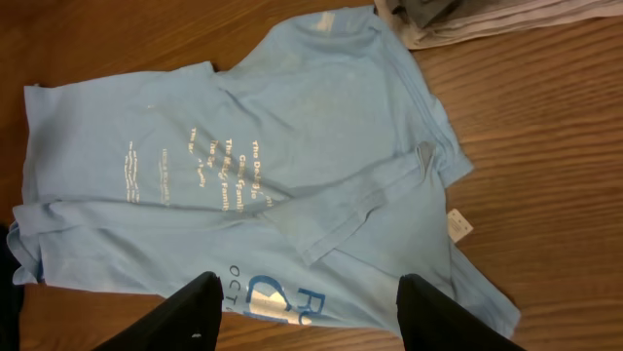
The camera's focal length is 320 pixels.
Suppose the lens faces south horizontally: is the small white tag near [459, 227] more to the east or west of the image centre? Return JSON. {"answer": "west"}
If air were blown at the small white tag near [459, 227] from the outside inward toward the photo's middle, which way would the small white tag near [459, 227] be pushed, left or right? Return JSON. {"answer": "left"}
